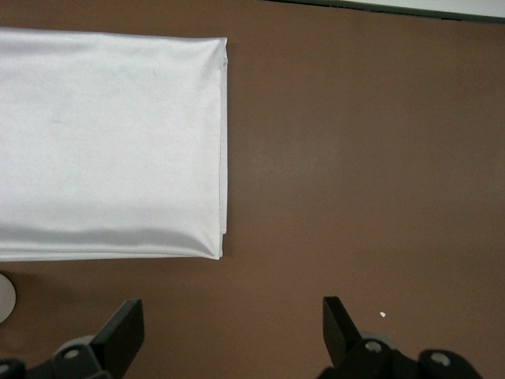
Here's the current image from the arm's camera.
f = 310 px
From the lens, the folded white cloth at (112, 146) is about 47.5 centimeters away.
